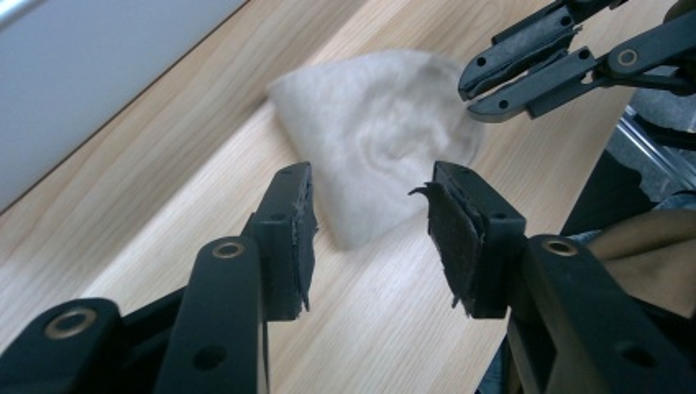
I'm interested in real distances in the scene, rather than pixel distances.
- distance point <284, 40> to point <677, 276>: 31.6 centimetres
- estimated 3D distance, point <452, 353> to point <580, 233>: 20.2 centimetres
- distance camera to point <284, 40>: 19.4 centimetres
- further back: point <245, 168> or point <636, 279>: point <636, 279>
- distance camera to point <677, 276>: 25.7 centimetres
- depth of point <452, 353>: 18.1 centimetres
